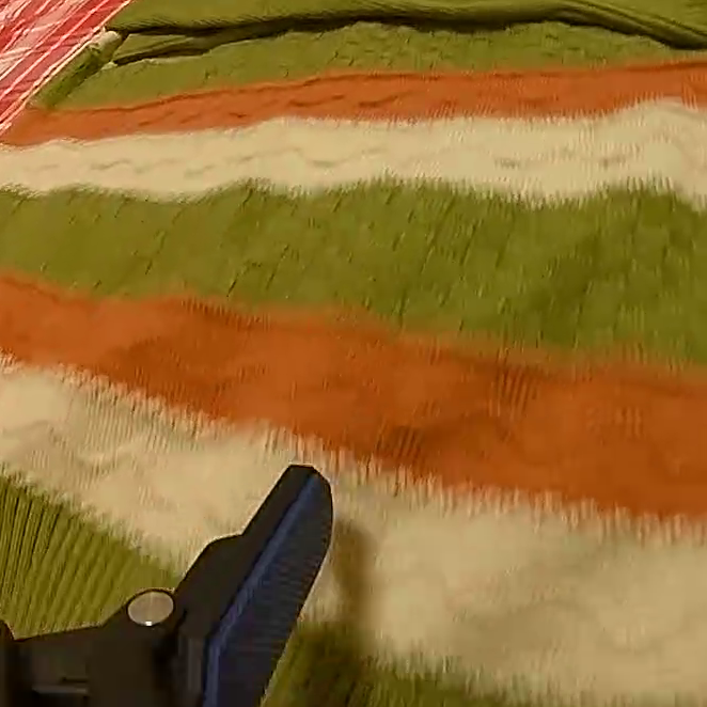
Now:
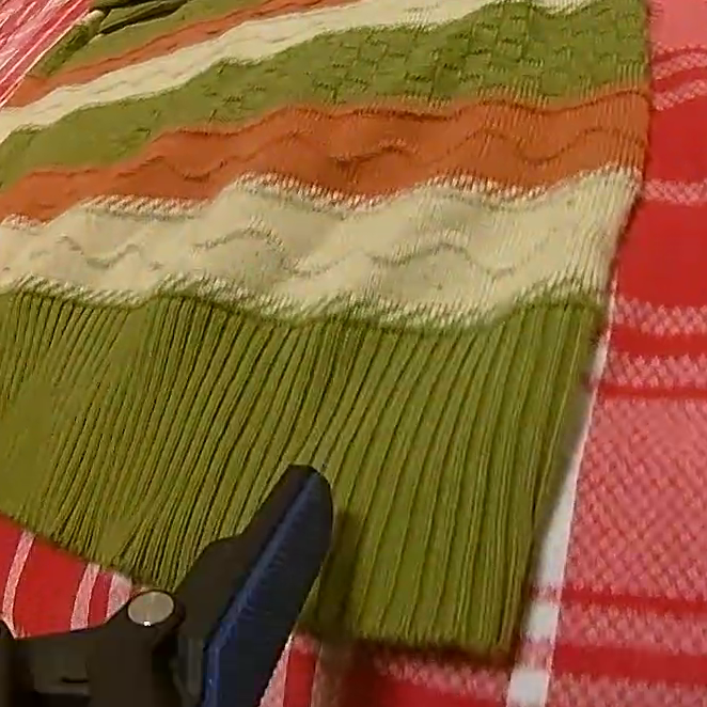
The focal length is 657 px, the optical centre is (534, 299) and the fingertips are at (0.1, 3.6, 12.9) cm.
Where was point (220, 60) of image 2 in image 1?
[246, 178]
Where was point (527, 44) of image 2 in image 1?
[668, 267]
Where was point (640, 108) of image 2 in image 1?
out of view
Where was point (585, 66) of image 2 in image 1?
out of view
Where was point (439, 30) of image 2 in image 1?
[545, 212]
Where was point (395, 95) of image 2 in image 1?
[487, 322]
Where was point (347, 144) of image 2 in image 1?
[420, 390]
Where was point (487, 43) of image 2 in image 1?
[617, 258]
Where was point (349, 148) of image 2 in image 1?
[423, 399]
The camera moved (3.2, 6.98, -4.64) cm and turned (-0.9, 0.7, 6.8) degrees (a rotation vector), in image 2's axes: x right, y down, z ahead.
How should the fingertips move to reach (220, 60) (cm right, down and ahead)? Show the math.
Match in image 1: (246, 178)
Lens distortion: too large to triangulate
Depth by eye: about 24.8 cm
Right of the camera: about -13.6 cm
Down from the camera: about -10.4 cm
Offset = (right, down, depth) - fingertips = (-13.6, -10.4, 24.8) - (0.1, 3.6, 12.9) = (-13.7, -14.0, 11.9) cm
Would the fingertips close on that exact spot? no
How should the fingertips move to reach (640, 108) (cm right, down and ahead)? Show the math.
Match in image 1: out of view, so can't triangulate
Depth by eye: about 18.2 cm
Right of the camera: about 3.0 cm
Down from the camera: about -5.5 cm
Offset = (right, down, depth) - fingertips = (3.0, -5.5, 18.2) - (0.1, 3.6, 12.9) = (2.9, -9.1, 5.3) cm
Would the fingertips close on that exact spot? no
